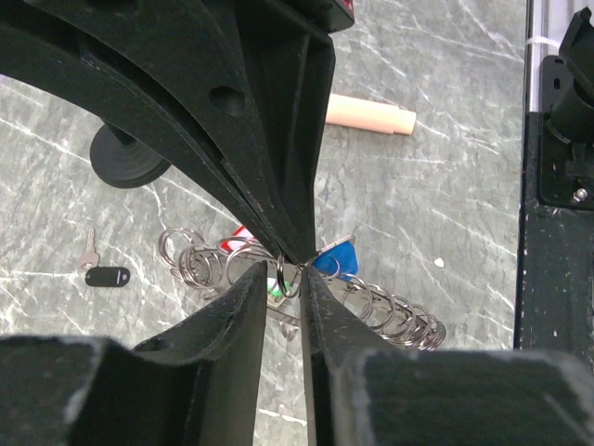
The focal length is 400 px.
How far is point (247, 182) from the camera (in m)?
0.117
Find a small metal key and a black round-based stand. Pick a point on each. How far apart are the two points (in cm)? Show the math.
Small metal key: pixel (89, 259), depth ≈ 44.4 cm
Black round-based stand: pixel (128, 164), depth ≈ 47.3 cm
Offset across the image ≈ 11.4 cm
Depth offset = 47.3 − 44.4 = 2.9 cm
Straight-line distance = √(offset across the image² + depth offset²) = √(11.4² + 2.9²) = 11.8 cm
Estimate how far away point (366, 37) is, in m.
0.532
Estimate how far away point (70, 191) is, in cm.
48.6
